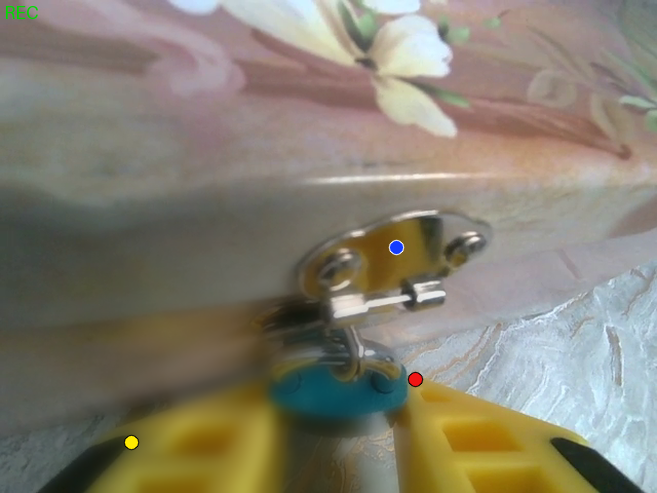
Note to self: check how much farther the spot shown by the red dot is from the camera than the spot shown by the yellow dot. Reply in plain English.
23 millimeters behind.
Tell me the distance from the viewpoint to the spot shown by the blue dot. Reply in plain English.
53 millimeters or so.
